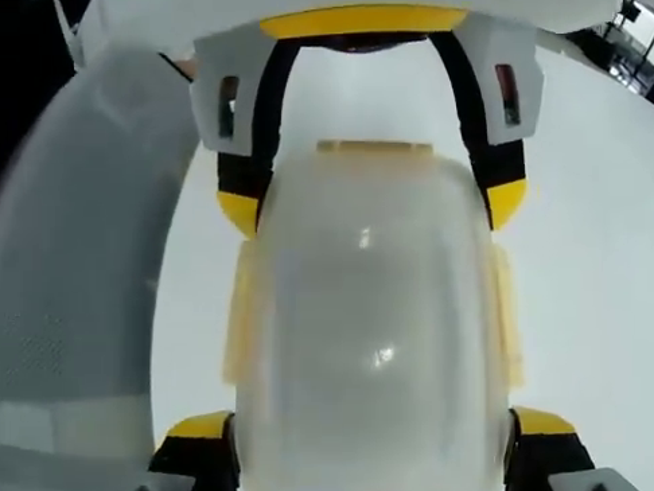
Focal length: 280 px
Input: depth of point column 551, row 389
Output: 132 millimeters.
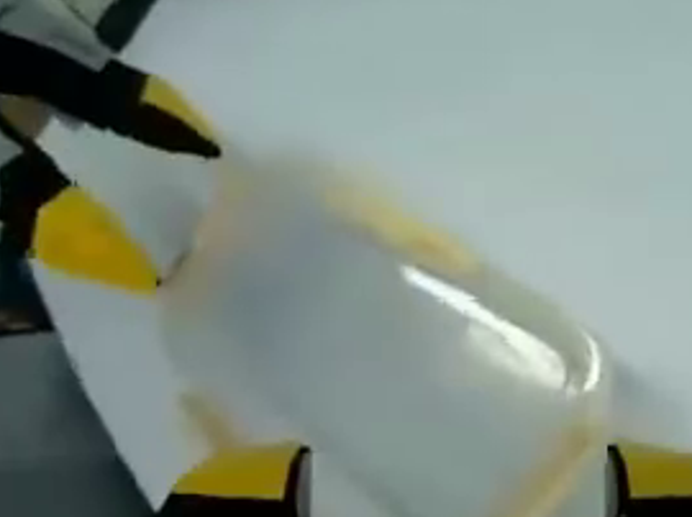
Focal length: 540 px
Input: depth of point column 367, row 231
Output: 284 millimeters.
